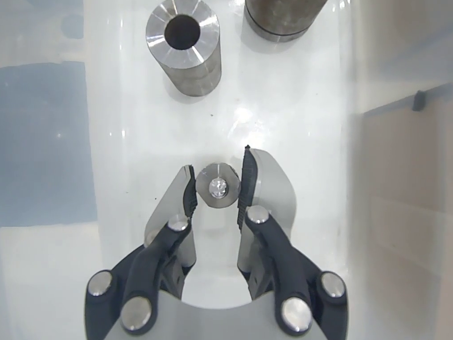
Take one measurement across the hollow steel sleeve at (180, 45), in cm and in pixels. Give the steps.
Physical size: about 3.6 cm
Edges: (148, 47), (219, 44)
Size in the image = sqrt((219 - 148)^2 + (47 - 44)^2) = 71 px
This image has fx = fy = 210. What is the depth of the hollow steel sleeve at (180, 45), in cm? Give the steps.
Depth = focal length * physical size / size in the image = 210 * 3.6 / 71 = 10.6 cm
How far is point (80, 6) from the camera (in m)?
0.151
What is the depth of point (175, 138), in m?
0.159
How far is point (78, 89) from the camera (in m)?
0.155
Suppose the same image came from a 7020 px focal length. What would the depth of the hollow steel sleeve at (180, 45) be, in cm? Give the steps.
Depth = focal length * physical size / size in the image = 7020 * 3.6 / 71 = 355.9 cm
